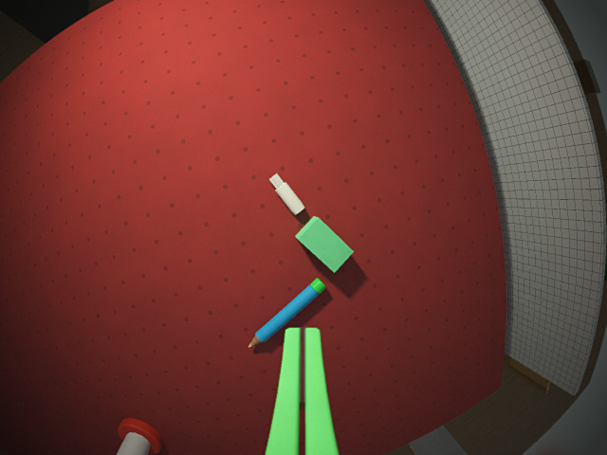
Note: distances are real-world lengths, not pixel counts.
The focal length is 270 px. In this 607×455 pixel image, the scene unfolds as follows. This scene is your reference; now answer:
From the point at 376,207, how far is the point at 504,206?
1.213 ft

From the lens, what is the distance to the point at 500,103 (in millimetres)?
387

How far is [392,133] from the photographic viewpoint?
344mm

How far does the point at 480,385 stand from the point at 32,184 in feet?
3.099

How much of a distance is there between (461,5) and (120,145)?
0.677 metres

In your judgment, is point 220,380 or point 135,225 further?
point 220,380

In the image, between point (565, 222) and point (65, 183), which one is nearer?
point (65, 183)

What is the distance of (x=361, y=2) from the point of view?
0.320 metres

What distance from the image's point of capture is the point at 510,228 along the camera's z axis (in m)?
0.468

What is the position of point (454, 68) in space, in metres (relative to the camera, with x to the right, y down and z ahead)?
(0.262, -0.275, 0.350)

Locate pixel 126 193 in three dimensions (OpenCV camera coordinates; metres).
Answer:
(-0.239, -0.045, 0.303)

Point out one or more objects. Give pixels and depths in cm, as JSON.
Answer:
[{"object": "plug", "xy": [286, 194], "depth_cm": 31.8}, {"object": "block", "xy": [324, 244], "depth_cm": 31.1}, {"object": "marker", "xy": [288, 312], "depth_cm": 32.8}]

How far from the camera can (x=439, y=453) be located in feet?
3.554

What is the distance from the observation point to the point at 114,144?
0.963 feet

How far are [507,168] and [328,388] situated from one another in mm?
543

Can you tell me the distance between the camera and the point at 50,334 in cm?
29.4

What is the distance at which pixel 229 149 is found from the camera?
0.318m
